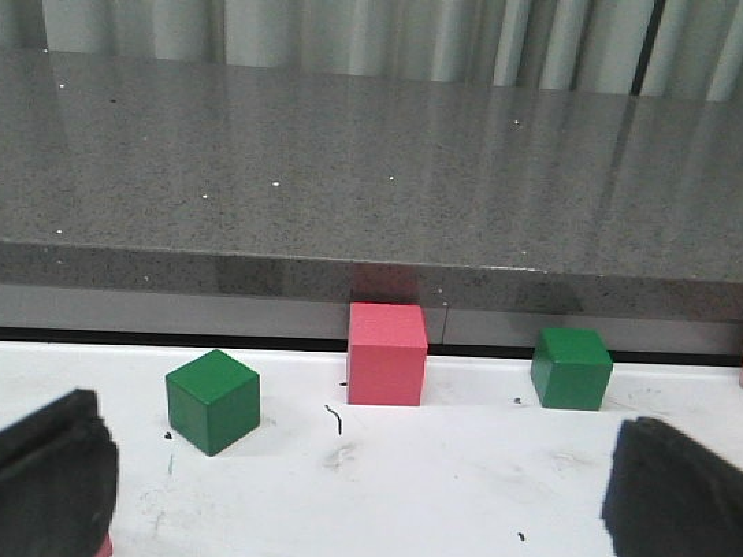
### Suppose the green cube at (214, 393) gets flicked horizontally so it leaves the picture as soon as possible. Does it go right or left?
left

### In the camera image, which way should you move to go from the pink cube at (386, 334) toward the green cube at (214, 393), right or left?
left

